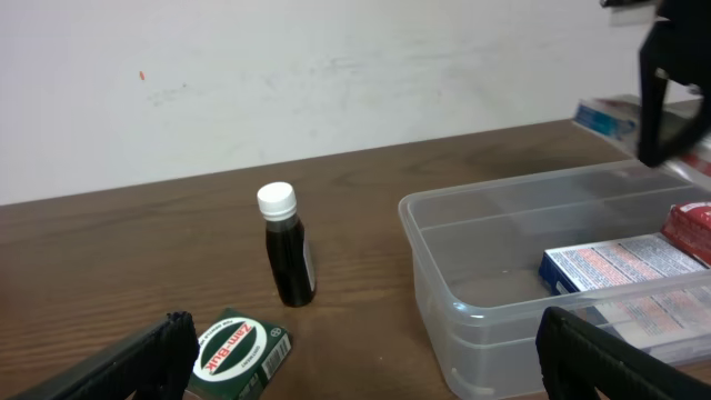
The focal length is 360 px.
Image-frame vertical shift to point the jaws at the green Zam-Buk box at (246, 345): down
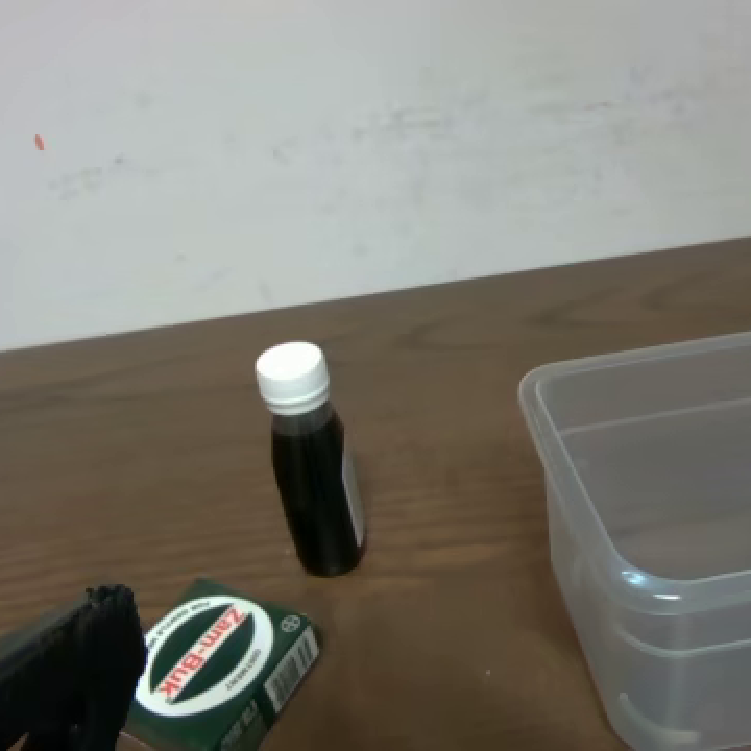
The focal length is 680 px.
Image-frame vertical shift to point the jaws at the green Zam-Buk box at (234, 649): down
